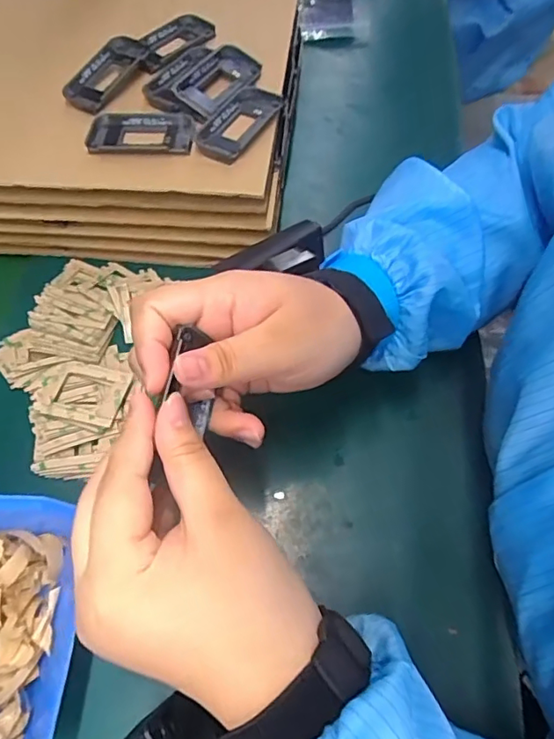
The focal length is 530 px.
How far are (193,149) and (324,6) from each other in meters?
0.310

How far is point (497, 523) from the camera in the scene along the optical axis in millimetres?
283

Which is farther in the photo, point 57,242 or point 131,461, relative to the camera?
point 57,242

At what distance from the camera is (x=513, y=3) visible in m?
0.848

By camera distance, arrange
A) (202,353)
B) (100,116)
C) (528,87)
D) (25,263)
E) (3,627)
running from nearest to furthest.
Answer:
(202,353)
(3,627)
(100,116)
(25,263)
(528,87)

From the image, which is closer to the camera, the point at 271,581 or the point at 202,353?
the point at 271,581

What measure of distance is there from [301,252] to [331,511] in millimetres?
160

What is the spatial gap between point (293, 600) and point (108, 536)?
76 millimetres

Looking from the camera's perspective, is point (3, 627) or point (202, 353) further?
point (3, 627)

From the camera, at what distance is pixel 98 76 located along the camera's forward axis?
1.394 ft

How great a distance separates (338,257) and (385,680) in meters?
0.228

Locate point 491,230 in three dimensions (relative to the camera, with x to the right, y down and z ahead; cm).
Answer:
(13.7, -8.9, 34.0)

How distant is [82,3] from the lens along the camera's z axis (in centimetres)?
46.9

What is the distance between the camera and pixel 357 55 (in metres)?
0.566

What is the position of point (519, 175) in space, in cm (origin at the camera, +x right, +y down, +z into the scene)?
(15.8, -12.7, 34.7)

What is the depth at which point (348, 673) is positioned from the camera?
0.663ft

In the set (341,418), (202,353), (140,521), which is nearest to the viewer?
(140,521)

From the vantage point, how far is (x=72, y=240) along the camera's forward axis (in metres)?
0.413

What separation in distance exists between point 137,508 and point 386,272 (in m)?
0.193

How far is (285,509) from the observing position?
0.330 metres

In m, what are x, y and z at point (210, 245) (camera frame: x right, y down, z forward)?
(-0.050, -0.094, 0.401)

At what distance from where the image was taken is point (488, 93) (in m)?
1.001

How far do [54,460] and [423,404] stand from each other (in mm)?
248
